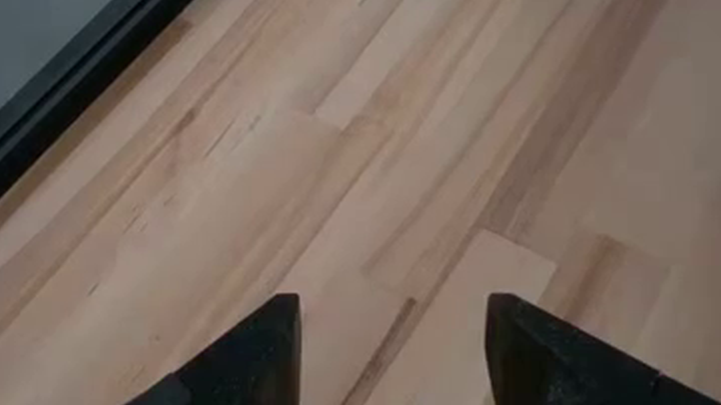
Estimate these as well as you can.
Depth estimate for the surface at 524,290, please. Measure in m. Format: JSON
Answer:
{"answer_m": 0.310}
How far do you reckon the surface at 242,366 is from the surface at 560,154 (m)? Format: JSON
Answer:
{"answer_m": 0.298}
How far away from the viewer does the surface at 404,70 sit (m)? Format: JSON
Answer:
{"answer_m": 0.387}
